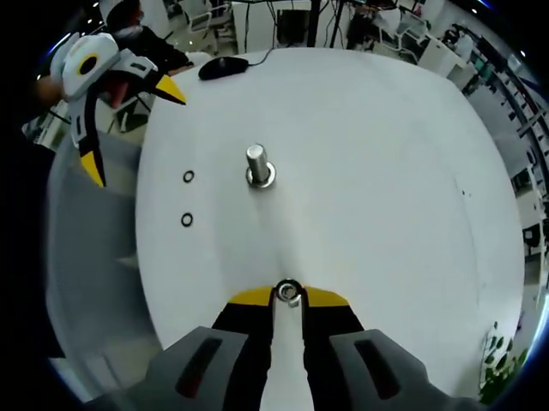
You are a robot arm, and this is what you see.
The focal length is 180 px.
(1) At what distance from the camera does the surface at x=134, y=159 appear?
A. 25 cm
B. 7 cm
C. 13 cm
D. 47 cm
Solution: A
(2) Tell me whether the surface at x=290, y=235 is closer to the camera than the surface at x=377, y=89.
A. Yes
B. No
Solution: A
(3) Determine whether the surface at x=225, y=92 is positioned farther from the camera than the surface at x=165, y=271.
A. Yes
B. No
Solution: A
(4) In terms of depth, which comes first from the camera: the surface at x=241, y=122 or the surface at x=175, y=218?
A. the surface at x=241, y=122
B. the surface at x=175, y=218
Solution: B
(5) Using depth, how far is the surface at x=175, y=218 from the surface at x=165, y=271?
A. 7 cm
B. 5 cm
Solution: A
